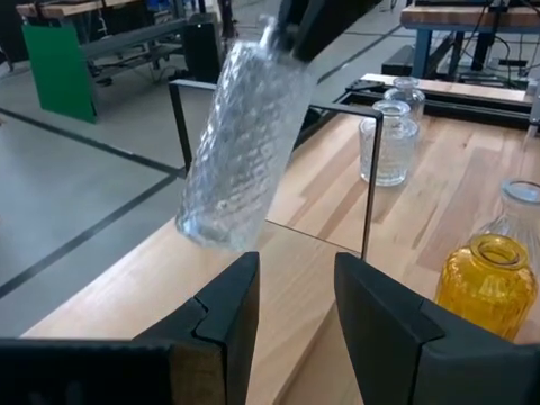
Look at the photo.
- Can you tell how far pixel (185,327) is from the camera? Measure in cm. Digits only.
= 6.2
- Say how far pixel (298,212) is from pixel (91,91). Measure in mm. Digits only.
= 2972
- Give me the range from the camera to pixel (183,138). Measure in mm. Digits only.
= 370
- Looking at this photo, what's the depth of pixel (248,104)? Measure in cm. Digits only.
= 19.1
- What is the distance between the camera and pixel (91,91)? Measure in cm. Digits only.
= 288.9
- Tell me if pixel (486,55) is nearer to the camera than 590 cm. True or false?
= true
